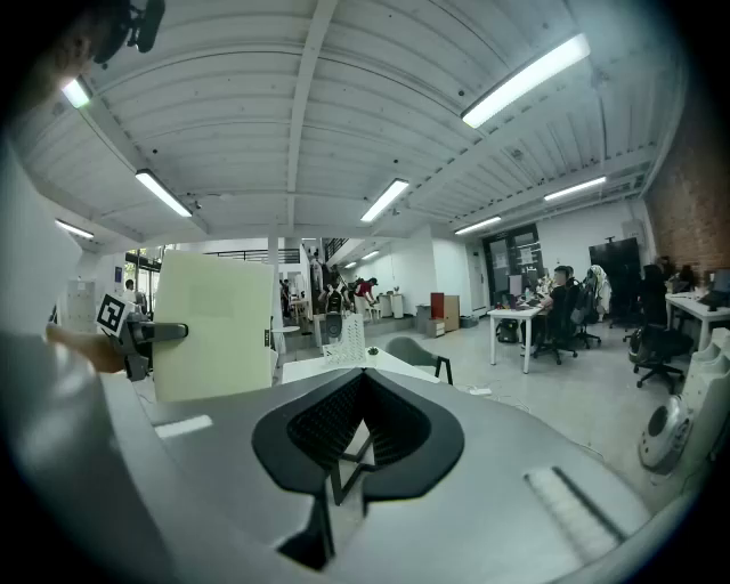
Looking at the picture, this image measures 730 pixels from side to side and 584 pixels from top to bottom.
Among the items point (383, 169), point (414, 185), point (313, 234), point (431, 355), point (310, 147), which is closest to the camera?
point (431, 355)

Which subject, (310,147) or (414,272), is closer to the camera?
(310,147)

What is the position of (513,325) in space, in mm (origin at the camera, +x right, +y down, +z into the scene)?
(2682, 702, 2545)

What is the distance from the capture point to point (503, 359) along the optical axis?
2042 mm

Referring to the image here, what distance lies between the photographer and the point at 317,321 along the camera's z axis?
3413 millimetres

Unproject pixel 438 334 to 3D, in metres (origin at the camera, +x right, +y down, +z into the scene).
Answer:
(1.630, 1.078, 3.665)

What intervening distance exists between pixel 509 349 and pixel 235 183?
497.5 centimetres

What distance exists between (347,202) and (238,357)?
10.642 ft

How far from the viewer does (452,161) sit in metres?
1.934

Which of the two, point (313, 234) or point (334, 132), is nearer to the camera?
point (334, 132)

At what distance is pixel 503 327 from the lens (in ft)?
8.874

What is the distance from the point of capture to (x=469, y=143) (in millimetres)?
1565

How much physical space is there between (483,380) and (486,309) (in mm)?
4177

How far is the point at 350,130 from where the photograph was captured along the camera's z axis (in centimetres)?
144.7

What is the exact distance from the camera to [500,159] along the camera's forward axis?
175.7 centimetres

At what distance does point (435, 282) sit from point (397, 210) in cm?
215.8

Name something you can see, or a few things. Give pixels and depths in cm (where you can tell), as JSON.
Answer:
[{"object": "file holder", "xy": [343, 332]}, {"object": "folder", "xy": [210, 324], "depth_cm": 24.6}]

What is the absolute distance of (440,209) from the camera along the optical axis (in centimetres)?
348.9
